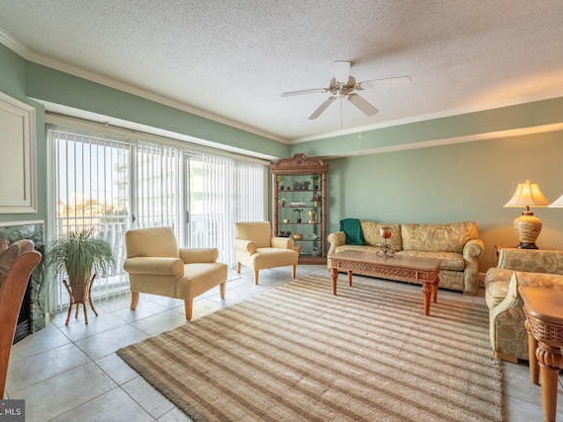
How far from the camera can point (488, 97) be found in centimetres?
338

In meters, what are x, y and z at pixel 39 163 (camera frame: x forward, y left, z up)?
(2.39, 2.31, 0.45)

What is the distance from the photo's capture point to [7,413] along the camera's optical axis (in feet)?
2.55

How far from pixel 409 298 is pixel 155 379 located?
2.86m

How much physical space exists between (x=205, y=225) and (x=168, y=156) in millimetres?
1267

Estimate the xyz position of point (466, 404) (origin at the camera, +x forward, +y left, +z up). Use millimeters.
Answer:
(1541, -1069, -1124)

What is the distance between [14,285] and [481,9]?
2902 mm

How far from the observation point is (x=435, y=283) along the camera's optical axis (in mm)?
3019

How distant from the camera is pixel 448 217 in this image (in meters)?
4.36

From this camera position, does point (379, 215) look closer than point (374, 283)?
No

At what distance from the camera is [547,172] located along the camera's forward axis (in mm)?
3674

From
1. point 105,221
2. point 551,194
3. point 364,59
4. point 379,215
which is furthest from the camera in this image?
point 379,215

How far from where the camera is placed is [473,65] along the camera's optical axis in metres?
2.60

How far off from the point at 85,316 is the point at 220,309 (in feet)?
4.27

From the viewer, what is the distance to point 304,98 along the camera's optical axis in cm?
336

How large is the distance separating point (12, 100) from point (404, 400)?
12.1 ft

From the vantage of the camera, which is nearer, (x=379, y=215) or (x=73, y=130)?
(x=73, y=130)

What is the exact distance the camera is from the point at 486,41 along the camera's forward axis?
2206mm

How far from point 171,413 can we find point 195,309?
58.6 inches

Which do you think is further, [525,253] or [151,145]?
[151,145]

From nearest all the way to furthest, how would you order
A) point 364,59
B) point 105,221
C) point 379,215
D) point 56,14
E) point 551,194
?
1. point 56,14
2. point 364,59
3. point 105,221
4. point 551,194
5. point 379,215

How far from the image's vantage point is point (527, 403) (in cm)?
157

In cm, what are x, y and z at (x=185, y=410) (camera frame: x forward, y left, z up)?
(147, 55, -114)
